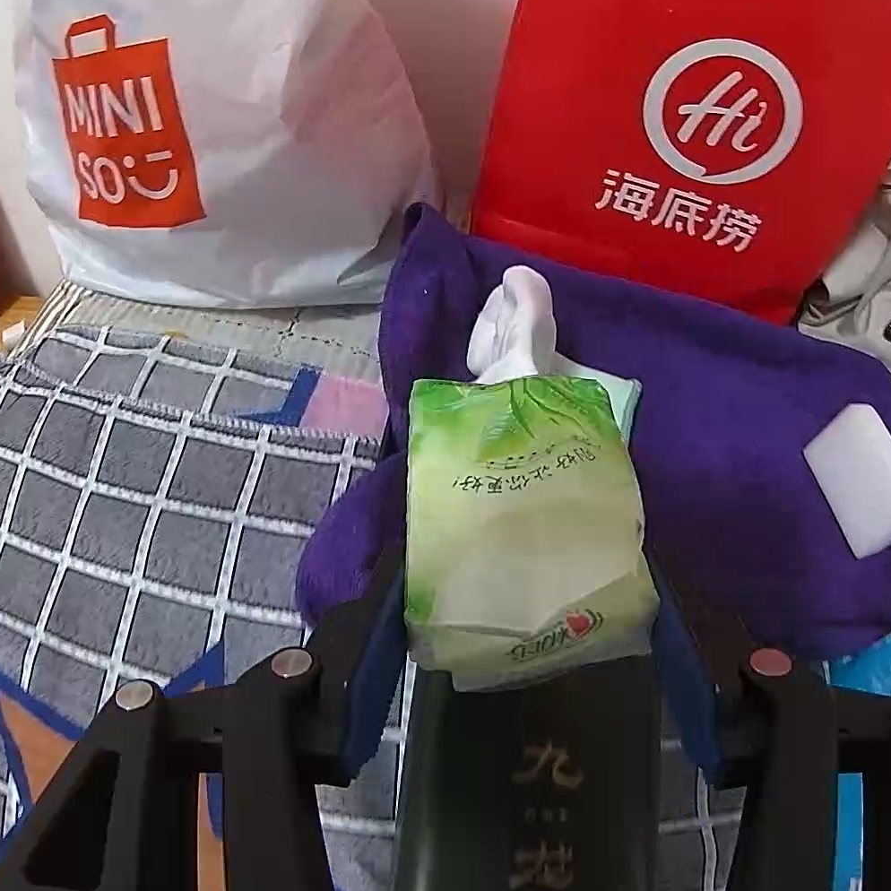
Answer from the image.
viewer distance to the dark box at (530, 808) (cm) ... 12.8
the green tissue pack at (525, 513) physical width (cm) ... 4.9
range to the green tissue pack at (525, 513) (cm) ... 11.2
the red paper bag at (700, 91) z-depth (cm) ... 22.9
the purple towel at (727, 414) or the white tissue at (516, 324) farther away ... purple towel
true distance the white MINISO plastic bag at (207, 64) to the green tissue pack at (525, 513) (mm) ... 188
